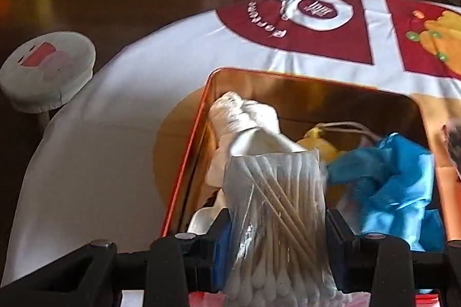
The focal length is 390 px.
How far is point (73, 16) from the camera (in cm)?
134.4
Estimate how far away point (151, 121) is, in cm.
35.8
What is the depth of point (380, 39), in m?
0.507
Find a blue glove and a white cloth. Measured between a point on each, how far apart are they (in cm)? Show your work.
Blue glove: pixel (391, 190), depth ≈ 24.7 cm
White cloth: pixel (240, 123), depth ≈ 29.0 cm
Gap in the image plane ≈ 11.3 cm
Depth gap = 29.0 − 24.7 = 4.3 cm
Distance = √(gap in the image plane² + depth gap²) = √(11.3² + 4.3²) = 12.1 cm
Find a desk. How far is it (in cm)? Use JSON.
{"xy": [119, 144], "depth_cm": 33.3}
